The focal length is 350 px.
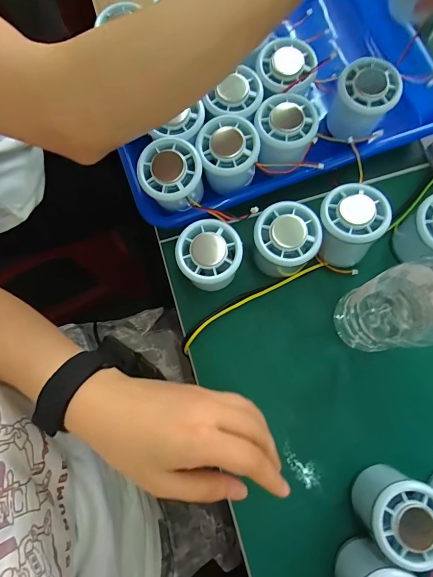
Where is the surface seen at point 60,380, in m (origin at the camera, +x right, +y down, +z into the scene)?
(-0.110, 0.065, 0.246)

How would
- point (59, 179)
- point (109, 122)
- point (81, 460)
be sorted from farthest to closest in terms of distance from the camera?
point (59, 179)
point (81, 460)
point (109, 122)

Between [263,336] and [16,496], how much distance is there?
0.234m

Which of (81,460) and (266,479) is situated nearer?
(266,479)

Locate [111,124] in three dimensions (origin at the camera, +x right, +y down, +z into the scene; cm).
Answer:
(-7.1, -11.1, 23.6)

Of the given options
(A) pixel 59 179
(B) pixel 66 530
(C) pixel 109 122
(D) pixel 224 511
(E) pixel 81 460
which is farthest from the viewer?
(A) pixel 59 179

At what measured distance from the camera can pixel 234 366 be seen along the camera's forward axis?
0.330 m

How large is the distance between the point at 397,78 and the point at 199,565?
60.6 centimetres

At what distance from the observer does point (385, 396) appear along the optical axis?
32.8cm

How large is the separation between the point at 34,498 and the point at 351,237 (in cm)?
33.0

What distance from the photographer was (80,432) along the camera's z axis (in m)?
0.241

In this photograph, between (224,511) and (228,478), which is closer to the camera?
(228,478)

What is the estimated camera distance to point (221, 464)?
0.745ft

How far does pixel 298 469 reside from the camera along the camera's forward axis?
0.314 m

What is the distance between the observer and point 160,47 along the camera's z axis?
0.665 feet

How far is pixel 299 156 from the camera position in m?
0.327

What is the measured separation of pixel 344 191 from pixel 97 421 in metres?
0.268

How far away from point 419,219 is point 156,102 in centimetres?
23.4

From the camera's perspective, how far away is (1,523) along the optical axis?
234mm

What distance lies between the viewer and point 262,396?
0.327 m

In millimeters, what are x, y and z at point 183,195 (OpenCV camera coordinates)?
(-29, -81, 307)

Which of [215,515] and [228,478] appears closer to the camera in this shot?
[228,478]

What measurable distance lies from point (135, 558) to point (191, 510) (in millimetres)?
86
